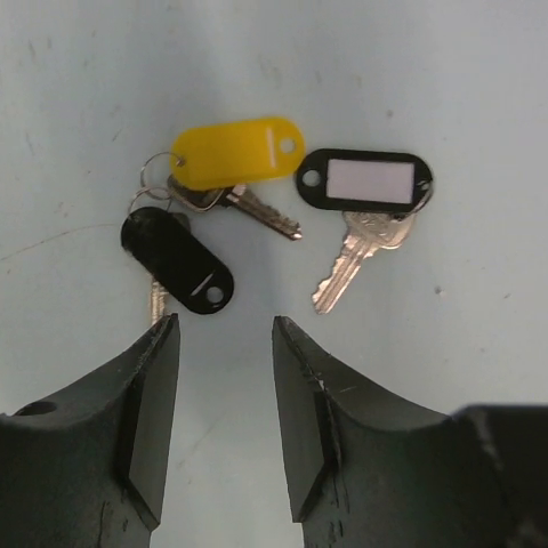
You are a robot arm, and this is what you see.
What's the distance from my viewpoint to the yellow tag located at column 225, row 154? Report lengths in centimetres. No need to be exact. It's 17 centimetres away.
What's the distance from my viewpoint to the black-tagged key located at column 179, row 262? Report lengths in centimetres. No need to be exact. It's 18 centimetres away.
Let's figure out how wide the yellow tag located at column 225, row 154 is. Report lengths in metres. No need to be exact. Close to 0.02 metres.
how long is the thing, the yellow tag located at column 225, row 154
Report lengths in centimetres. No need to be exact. Around 5 centimetres long.
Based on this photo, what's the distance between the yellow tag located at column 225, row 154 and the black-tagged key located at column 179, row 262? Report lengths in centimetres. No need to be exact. Approximately 4 centimetres.
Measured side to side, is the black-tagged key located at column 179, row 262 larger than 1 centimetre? Yes
